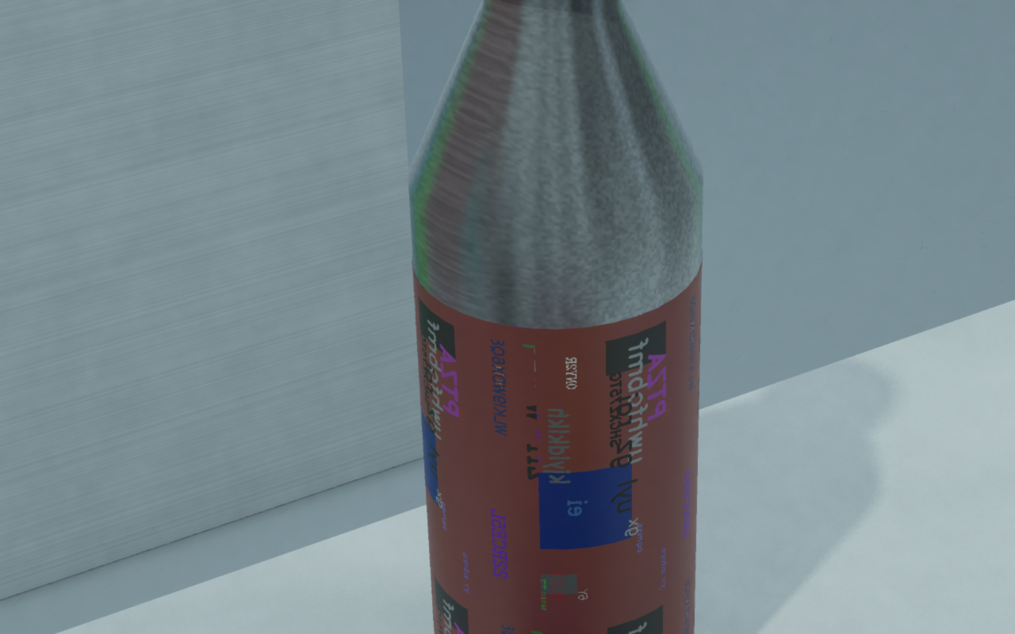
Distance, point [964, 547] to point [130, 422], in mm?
1200 mm
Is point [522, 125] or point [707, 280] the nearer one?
Point [522, 125]
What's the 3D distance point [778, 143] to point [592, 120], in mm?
1947 mm
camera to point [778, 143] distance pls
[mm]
2315 mm
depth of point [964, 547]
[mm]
523 mm
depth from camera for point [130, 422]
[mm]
1653 mm
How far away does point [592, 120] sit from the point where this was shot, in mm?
394 mm
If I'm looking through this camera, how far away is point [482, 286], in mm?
405 mm
